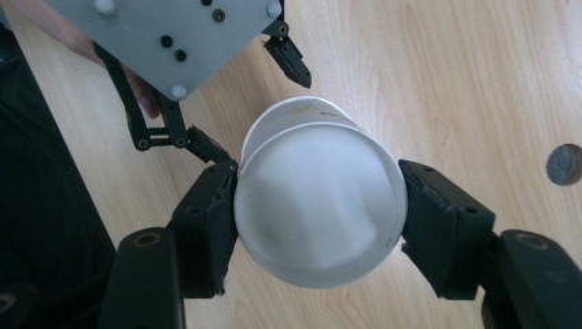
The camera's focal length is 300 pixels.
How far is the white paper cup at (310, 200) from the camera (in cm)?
9.1
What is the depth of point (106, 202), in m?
0.322
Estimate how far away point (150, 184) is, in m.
0.321
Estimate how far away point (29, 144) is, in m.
0.363
